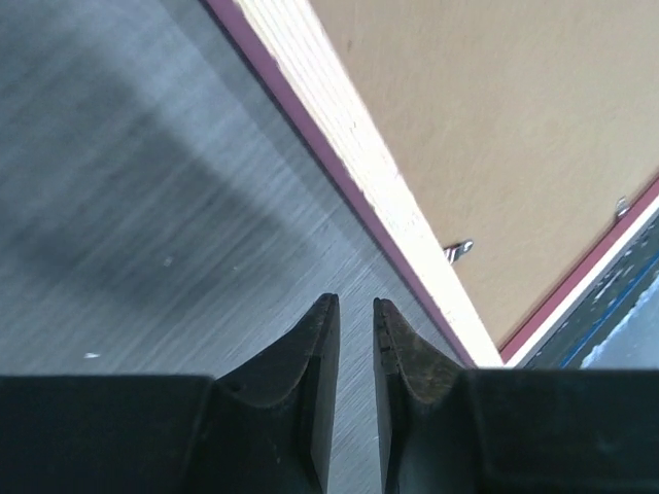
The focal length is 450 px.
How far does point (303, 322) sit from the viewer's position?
0.115 metres

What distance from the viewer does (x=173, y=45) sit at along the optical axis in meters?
0.109

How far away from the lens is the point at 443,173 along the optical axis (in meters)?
0.177

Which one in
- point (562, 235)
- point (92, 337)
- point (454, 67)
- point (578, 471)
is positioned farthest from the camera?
point (562, 235)

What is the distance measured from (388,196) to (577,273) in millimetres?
202

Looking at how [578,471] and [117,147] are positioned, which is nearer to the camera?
[578,471]

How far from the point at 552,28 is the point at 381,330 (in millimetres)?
147

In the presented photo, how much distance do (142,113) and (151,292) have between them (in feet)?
0.176

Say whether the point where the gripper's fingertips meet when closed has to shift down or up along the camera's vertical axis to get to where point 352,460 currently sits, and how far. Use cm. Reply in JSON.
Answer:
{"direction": "down", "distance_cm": 10.7}

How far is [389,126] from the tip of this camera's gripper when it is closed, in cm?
6.1

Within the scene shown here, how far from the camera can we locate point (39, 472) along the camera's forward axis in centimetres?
3.1

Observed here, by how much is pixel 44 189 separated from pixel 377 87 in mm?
95

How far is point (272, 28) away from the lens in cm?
10.4

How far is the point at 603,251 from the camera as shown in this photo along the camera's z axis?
0.286 m

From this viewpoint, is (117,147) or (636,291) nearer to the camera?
(117,147)

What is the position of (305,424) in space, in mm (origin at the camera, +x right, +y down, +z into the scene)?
(-4, 28, 70)

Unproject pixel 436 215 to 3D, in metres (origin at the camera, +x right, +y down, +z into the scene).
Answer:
(0.045, -0.013, 0.186)

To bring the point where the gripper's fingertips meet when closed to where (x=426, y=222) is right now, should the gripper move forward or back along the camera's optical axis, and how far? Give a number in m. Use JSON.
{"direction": "forward", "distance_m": 0.020}

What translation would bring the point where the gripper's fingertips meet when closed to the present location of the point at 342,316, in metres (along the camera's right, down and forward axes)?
(-0.002, 0.011, 0.042)

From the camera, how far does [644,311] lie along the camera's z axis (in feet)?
1.502

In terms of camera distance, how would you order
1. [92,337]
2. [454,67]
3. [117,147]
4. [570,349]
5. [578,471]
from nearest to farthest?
1. [578,471]
2. [117,147]
3. [92,337]
4. [454,67]
5. [570,349]

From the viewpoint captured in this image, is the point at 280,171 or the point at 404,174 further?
the point at 404,174

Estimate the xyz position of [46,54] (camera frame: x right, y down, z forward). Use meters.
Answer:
(-0.059, -0.041, 0.098)

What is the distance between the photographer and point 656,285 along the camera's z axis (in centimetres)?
43.6

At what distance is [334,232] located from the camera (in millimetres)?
166

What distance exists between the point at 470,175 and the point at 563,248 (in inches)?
4.85
